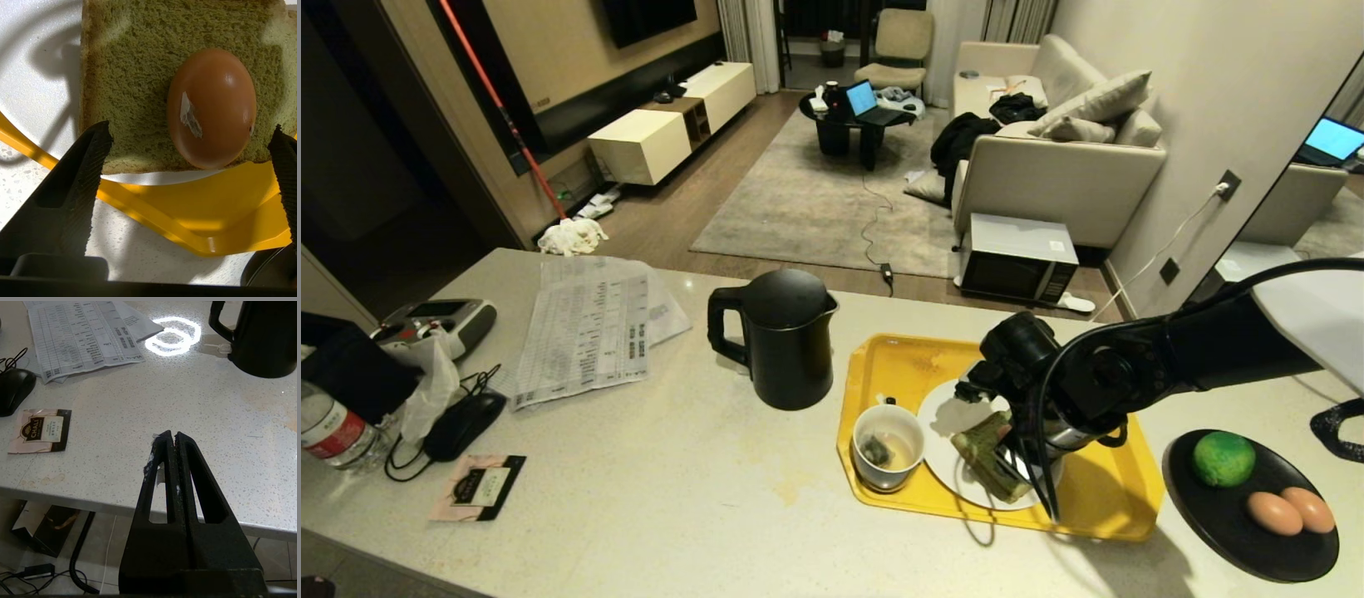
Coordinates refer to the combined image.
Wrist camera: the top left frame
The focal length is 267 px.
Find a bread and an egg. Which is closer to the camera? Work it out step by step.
Bread: pixel (130, 74), depth ≈ 12.8 cm
Egg: pixel (211, 108), depth ≈ 10.7 cm
Compare the depths: 10.7 < 12.8
Closer to the camera: egg
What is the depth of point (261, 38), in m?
0.134
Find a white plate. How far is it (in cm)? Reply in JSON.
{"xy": [3, 62], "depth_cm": 12.1}
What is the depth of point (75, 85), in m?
0.137
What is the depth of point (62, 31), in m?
0.123
